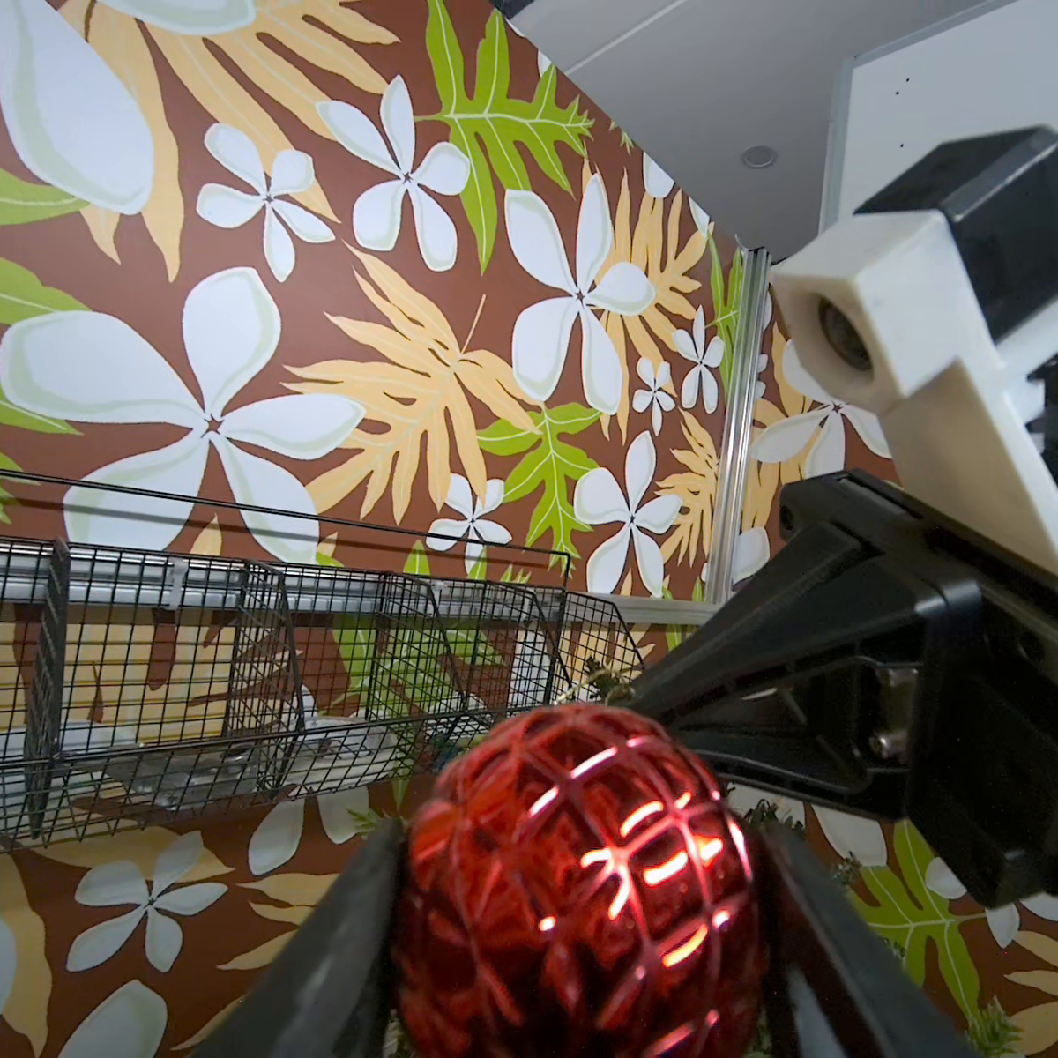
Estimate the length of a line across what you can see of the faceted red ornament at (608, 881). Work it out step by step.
Real size ≈ 4.4 cm
Endpoints: (407, 881), (752, 881)
Size in the image = 752 - 407 = 345 px
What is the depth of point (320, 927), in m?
0.07
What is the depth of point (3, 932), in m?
0.38
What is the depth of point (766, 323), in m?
0.96
